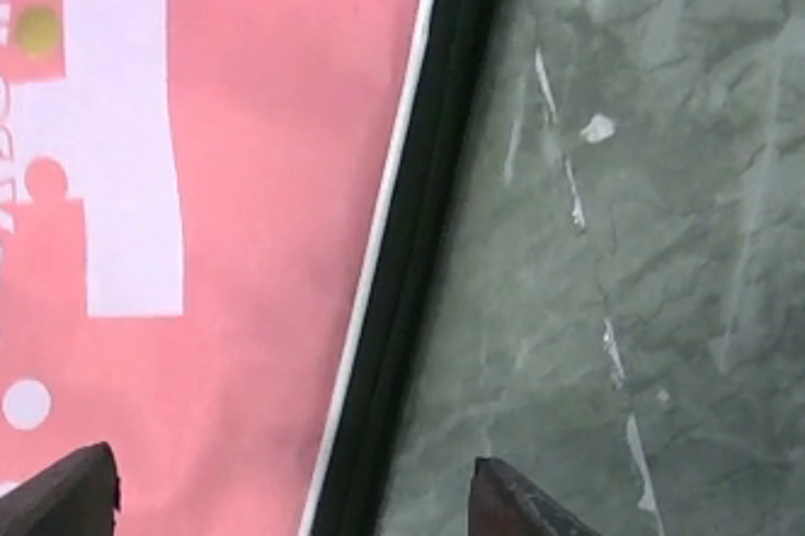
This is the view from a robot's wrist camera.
For this frame, decide whether the end effector is aligned with the pink cover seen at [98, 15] to within 0.03 m. Return a boolean. Answer: False
How far does the hand need to go straight ahead to be even with the pink cover? (in metres) No need to be exact. Number only. Answer: 0.12
